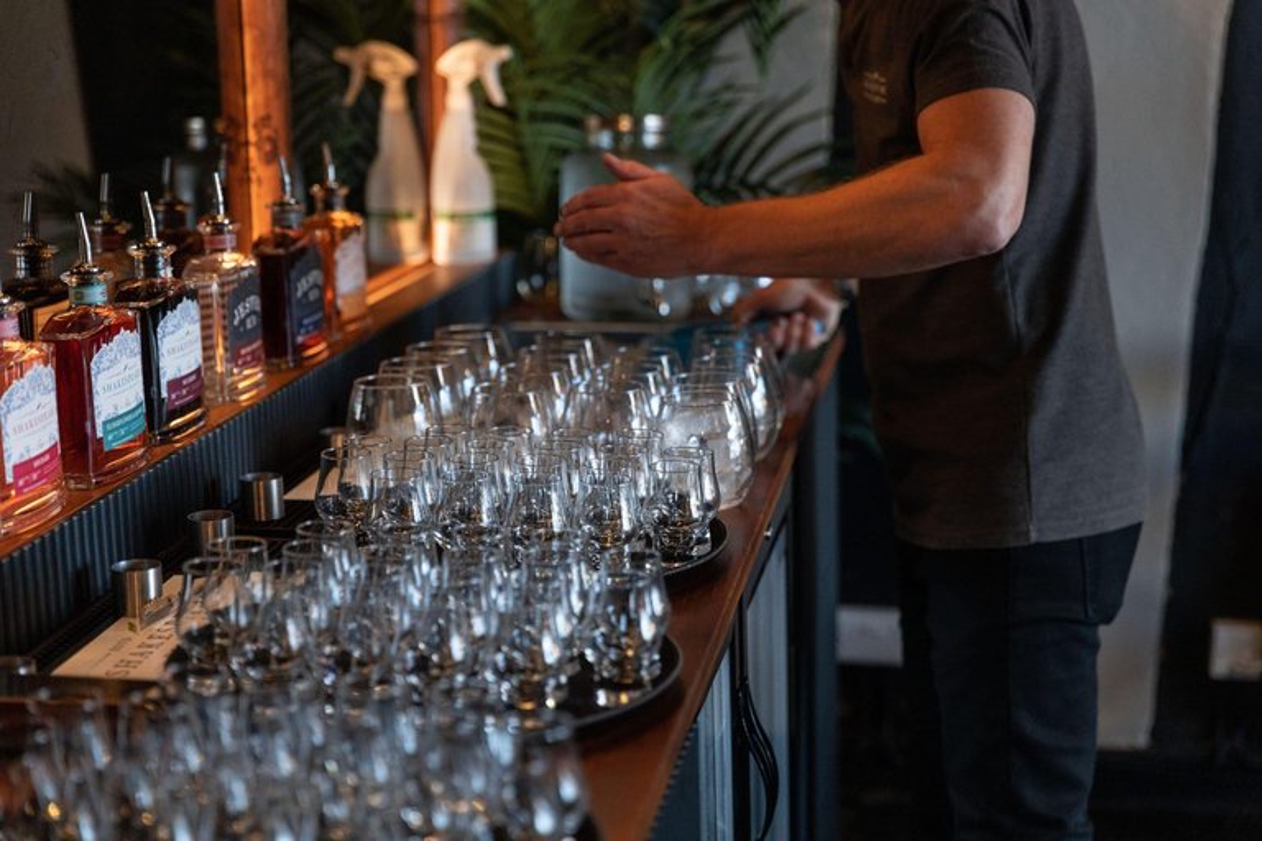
Estimate how far from the lens the tasting glass near <628, 633> is. 1.56 meters
The tasting glass near <628, 633> width? 0.06 meters
Find the depth of the bottle with blue label near <96, 378>. 1.74 meters
I'm wondering whether the white spray bottle near <464, 158> is less wide than 0.04 meters. Return a boolean. false
Estimate the true distance between the tasting glass near <628, 633> and the white spray bottle near <464, 158>. 1.47 meters
